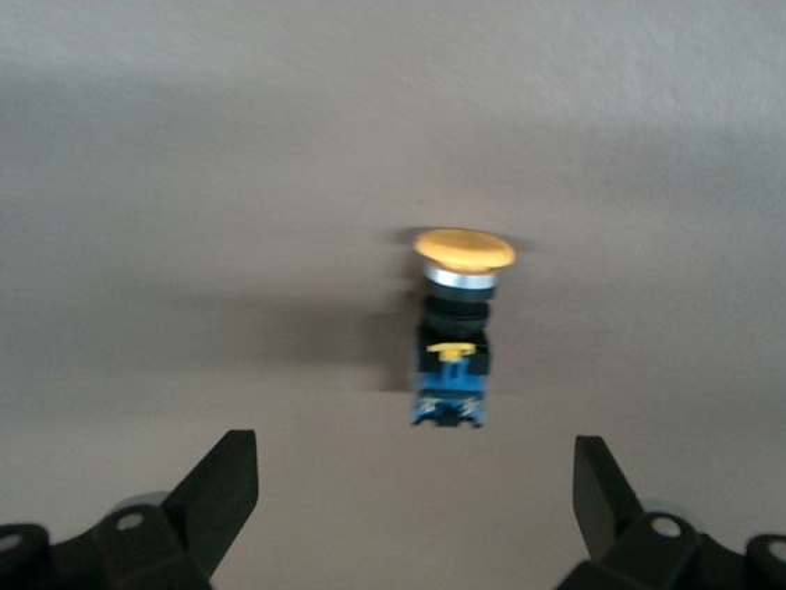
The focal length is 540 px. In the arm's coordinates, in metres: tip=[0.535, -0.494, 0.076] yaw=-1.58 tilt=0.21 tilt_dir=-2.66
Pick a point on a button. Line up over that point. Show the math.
Button: at (453, 329)
Going straight down, the gripper lands at: (408, 348)
Gap right in the picture ≈ 0.018 m
Gap up in the picture ≈ 0.021 m
Picture right, in the arm's axes = (cos(yaw), sin(yaw)) = (cos(-1.58), sin(-1.58)) = (-0.009, -1.000)
Picture up, in the arm's axes = (-sin(yaw), cos(yaw)) = (1.000, -0.009)
Move = gap right * picture right + gap up * picture up = 0.018 * (-0.009, -1.000) + 0.021 * (1.000, -0.009) = (0.021, -0.018) m
New position = tip + move = (0.535, -0.494) + (0.021, -0.018) = (0.556, -0.512) m
Length of the move = sqrt(0.021^2 + (-0.018)^2) = 0.028 m
Lined up already (within 0.02 m)? 0.028 >= 0.02, so no
